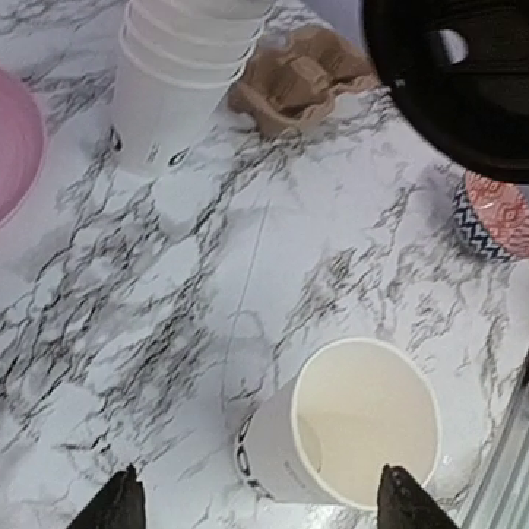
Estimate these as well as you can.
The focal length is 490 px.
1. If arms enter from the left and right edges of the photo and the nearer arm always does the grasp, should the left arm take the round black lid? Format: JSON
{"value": "no"}
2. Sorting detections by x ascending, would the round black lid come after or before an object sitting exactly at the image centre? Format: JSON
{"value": "after"}
